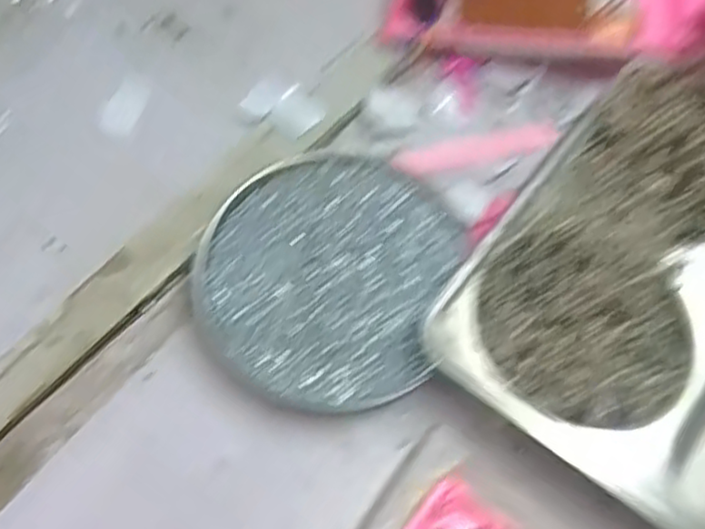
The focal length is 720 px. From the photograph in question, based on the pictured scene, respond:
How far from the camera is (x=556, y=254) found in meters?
0.337

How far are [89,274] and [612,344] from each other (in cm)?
26.0

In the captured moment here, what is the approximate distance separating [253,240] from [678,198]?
20.8 cm

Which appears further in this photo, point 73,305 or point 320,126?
point 320,126

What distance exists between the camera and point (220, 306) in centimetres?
35.1

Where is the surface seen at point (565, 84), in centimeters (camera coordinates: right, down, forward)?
(12.2, -10.3, 42.5)

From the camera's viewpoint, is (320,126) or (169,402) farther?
(320,126)

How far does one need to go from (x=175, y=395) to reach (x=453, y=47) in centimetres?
25.1

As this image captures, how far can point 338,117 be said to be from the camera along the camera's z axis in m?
0.417

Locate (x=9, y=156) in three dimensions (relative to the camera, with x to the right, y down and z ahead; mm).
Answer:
(-196, -61, 402)

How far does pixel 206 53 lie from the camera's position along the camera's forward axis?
0.433 meters

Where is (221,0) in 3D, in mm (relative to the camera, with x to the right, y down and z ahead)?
(-83, -165, 451)

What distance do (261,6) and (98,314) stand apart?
0.220 metres

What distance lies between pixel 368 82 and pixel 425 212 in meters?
0.100

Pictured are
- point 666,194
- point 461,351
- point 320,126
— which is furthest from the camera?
point 320,126

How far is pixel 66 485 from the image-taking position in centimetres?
33.1

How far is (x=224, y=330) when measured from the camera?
349 millimetres

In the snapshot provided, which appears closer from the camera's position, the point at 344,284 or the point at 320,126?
the point at 344,284

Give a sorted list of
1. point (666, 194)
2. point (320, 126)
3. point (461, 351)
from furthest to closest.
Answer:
point (320, 126) > point (666, 194) > point (461, 351)

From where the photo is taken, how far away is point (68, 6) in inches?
17.40

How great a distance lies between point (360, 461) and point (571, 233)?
0.478ft

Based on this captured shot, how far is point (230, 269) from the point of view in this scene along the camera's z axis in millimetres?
359

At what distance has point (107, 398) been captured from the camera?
1.146ft
